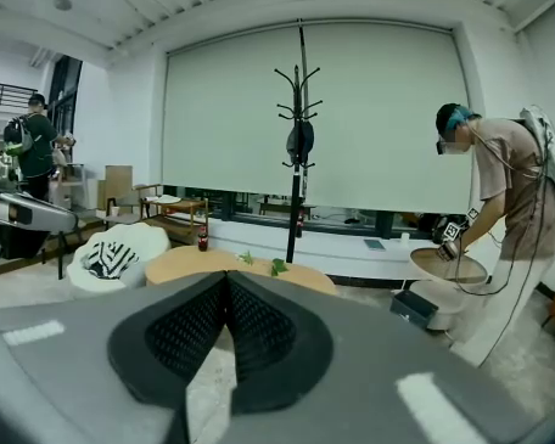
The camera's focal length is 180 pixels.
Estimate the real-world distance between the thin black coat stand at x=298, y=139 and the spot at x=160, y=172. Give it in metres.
Straight line: 1.74 m.
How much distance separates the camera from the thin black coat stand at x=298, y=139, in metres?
I'd say 1.15 m.
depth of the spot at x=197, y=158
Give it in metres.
Roughly 1.81 m from the viewpoint.
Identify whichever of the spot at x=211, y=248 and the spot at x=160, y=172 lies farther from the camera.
The spot at x=160, y=172, it's more distant.
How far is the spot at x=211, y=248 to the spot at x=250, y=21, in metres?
About 2.23 m, straight-line.
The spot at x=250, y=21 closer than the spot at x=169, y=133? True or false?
true
